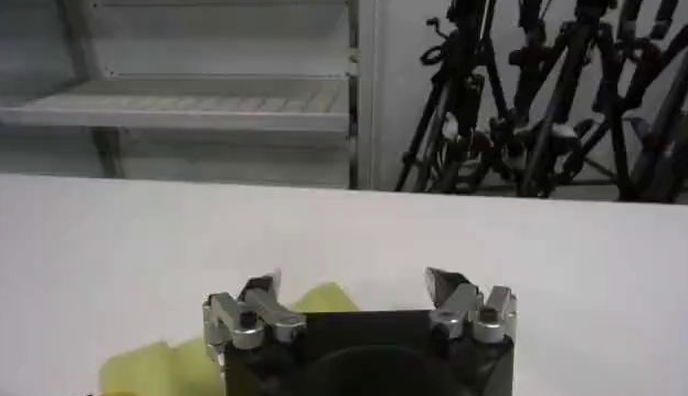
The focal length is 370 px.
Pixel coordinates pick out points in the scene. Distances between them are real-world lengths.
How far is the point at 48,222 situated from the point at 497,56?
1.187m

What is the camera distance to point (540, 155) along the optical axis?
0.873 metres

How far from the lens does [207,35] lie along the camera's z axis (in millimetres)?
1104

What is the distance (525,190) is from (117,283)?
0.886 metres

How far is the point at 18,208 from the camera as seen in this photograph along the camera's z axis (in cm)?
36.1

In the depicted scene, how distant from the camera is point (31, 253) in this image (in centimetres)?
30.1

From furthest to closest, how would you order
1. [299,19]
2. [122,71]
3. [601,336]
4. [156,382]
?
[122,71]
[299,19]
[601,336]
[156,382]

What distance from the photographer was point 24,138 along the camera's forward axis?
1.005 meters

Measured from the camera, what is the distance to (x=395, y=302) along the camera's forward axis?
24.5 centimetres

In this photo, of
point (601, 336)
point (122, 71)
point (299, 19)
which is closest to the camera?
point (601, 336)

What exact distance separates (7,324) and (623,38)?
1.196m

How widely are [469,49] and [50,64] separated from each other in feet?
3.802

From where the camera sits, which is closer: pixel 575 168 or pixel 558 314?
pixel 558 314

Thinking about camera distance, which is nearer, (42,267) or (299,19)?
(42,267)

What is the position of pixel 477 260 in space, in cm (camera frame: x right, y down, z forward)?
(10.4, 4.8, 28.1)

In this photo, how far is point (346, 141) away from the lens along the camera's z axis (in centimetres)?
117.7

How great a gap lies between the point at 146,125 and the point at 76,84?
1.622 feet

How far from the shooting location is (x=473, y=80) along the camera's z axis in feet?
2.497

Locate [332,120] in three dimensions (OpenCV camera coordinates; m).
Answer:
(-0.023, -0.168, 0.794)

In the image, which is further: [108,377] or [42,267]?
[42,267]

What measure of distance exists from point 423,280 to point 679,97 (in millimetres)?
962

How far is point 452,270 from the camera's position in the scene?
272 mm

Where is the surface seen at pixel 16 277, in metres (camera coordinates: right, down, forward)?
(-0.249, 0.060, 0.277)
